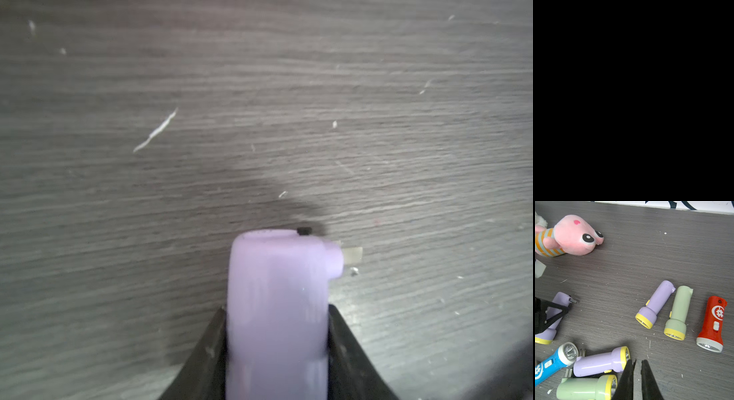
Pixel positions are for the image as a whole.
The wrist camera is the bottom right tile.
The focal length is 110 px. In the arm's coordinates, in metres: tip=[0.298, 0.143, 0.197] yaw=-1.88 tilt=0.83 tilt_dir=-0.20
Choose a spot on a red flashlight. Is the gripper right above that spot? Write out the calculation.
Red flashlight: pixel (713, 321)
Spot straight below the gripper: (648, 352)
Error right in the picture ≈ 0.140 m
Error up in the picture ≈ 0.061 m
Picture right, in the arm's axes = (cos(yaw), sin(yaw)) = (cos(-1.88), sin(-1.88)) = (-0.304, -0.953)
Picture up, in the arm's axes = (-sin(yaw), cos(yaw)) = (0.953, -0.304)
Move = error right × picture right + error up × picture up = 0.140 × (-0.304, -0.953) + 0.061 × (0.953, -0.304) = (0.016, -0.152) m
Target = tip + move = (0.298, 0.143) + (0.016, -0.152) = (0.314, -0.009) m
Distance to move = √(0.016² + (-0.152)²) = 0.153 m
Lined up (within 0.02 m)? 0.153 ≥ 0.02, so no
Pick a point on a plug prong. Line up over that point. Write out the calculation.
Plug prong: pixel (573, 300)
Spot straight below the gripper: (648, 352)
Error right in the picture ≈ -0.211 m
Error up in the picture ≈ 0.125 m
Picture right, in the arm's axes = (cos(yaw), sin(yaw)) = (cos(-1.88), sin(-1.88)) = (-0.304, -0.953)
Picture up, in the arm's axes = (-sin(yaw), cos(yaw)) = (0.953, -0.304)
Move = error right × picture right + error up × picture up = -0.211 × (-0.304, -0.953) + 0.125 × (0.953, -0.304) = (0.183, 0.163) m
Target = tip + move = (0.298, 0.143) + (0.183, 0.163) = (0.481, 0.306) m
Distance to move = √(0.183² + 0.163²) = 0.245 m
Lined up to begin with (within 0.02 m)? 0.245 ≥ 0.02, so no
